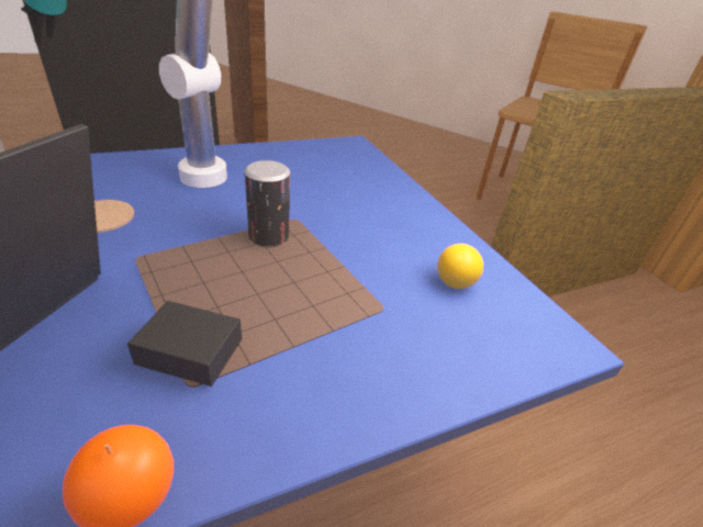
<question>Is the box near x=186, y=343 located more distant from the camera compared to the ball near x=460, y=266?</question>
<answer>no</answer>
<question>From where the camera sits, does the surface at x=459, y=240 lie nearer than the can near x=268, y=203?</question>
<answer>no</answer>
<question>Is the surface at x=75, y=127 farther from the camera than the surface at x=105, y=220?</question>
<answer>no</answer>
<question>how much deeper in the frame is the surface at x=560, y=457 than the surface at x=59, y=195</question>
<answer>roughly 645mm</answer>
